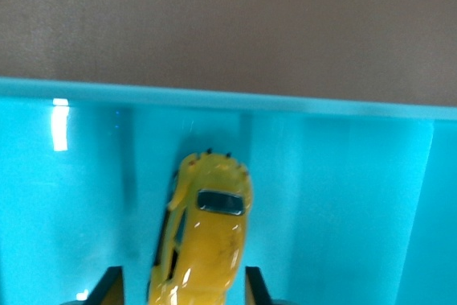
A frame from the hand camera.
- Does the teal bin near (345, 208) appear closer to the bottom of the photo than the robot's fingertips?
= no
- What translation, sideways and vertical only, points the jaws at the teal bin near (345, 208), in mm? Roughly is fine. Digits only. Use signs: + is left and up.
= (-109, 26)
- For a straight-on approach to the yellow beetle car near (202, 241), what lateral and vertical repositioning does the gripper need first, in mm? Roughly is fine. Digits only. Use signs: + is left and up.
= (-10, 23)
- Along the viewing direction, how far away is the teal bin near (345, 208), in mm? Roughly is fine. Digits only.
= 215
